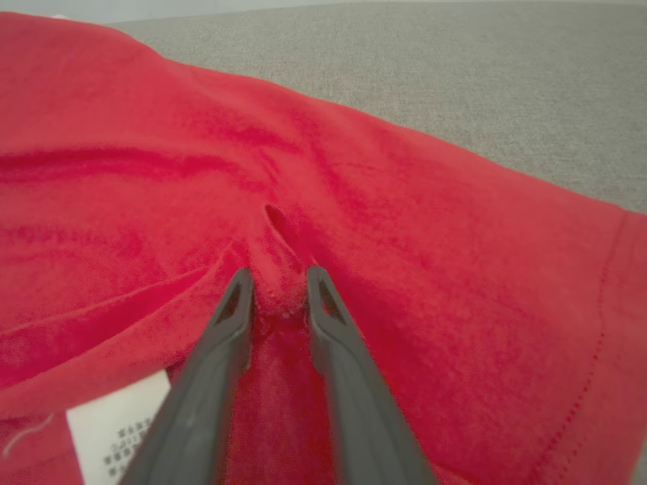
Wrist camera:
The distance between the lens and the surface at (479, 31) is 215 mm.
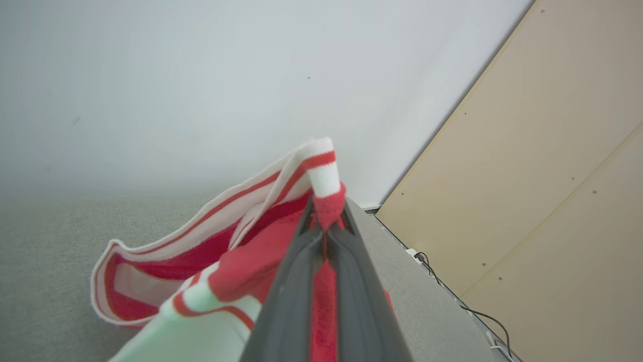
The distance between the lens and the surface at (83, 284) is 186 mm.
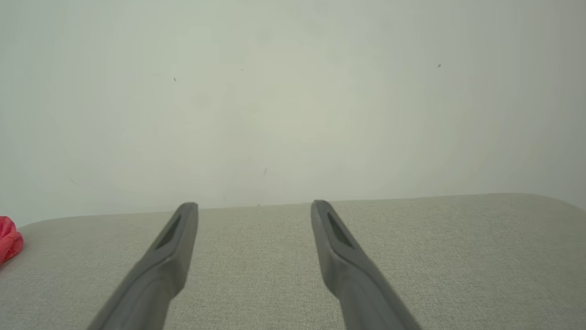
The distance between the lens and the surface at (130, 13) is 591 mm.
